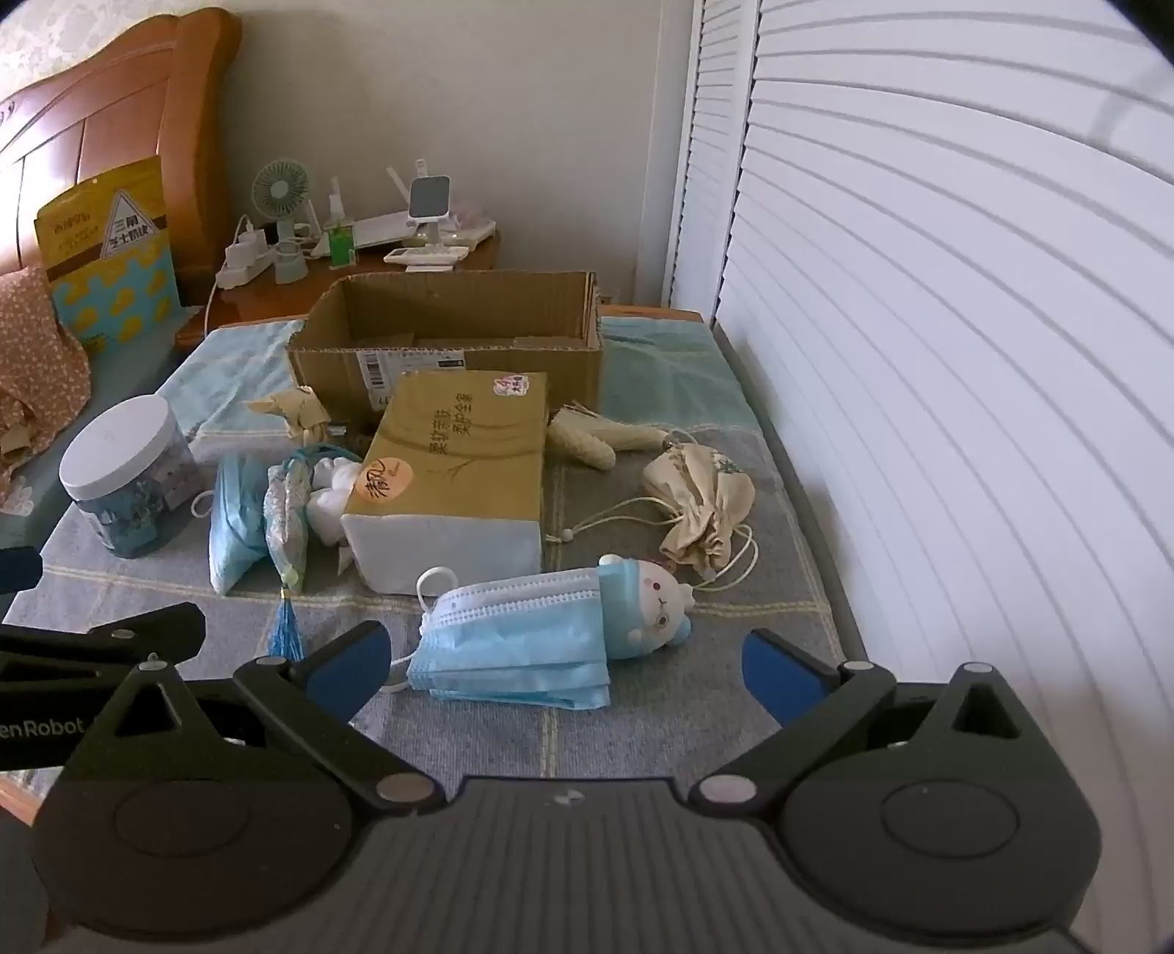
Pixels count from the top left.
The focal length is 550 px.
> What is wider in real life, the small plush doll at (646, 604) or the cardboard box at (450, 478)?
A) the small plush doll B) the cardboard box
B
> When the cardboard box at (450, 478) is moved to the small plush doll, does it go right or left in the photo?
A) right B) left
A
